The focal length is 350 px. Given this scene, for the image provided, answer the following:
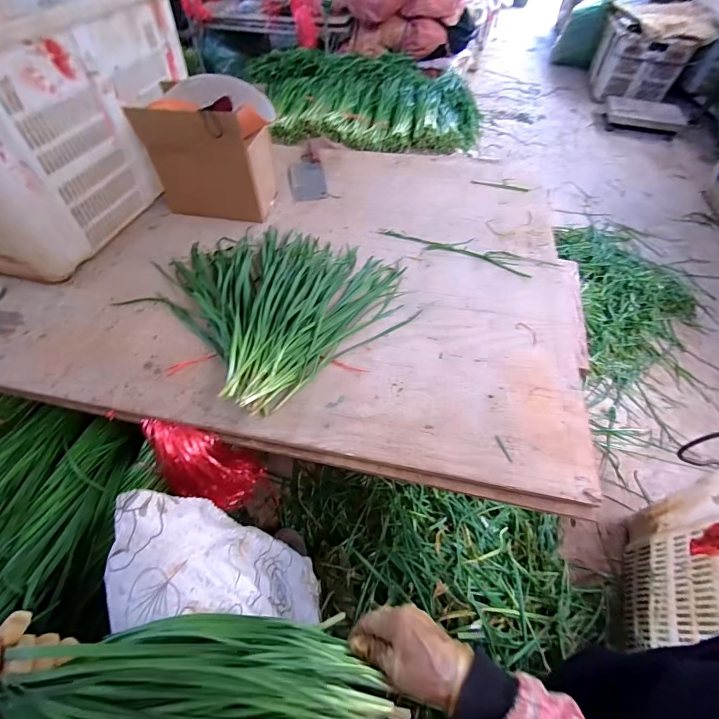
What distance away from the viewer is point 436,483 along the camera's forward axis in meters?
0.479

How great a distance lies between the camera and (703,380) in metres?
1.011

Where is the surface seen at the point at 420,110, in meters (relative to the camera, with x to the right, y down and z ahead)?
(0.235, -0.954, 1.359)

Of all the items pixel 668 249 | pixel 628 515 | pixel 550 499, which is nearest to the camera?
pixel 550 499

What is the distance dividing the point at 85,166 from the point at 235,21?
173.4cm

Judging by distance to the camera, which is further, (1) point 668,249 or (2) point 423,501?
(1) point 668,249

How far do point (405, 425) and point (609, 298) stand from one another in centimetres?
100.9

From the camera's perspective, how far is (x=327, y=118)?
4.512 ft

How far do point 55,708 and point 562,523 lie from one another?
863 mm

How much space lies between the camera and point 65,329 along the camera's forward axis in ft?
2.044

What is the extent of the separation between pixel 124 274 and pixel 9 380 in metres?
0.262

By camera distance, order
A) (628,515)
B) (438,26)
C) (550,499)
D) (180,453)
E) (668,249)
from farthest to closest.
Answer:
(438,26), (668,249), (628,515), (180,453), (550,499)

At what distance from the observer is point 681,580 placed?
57.6 centimetres

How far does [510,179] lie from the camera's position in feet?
2.959

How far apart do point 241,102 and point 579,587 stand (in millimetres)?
1195

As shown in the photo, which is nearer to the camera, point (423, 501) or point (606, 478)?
point (423, 501)

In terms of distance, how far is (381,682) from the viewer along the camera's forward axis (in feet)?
1.126

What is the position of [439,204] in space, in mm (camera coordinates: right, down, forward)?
(189, -365, 837)

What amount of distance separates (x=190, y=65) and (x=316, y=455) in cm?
237.5

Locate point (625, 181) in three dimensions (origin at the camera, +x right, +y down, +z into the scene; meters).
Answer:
(1.324, -0.886, 1.766)

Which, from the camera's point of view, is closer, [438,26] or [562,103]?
[438,26]

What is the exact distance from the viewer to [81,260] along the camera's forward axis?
0.692 m

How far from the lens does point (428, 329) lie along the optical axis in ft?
2.045
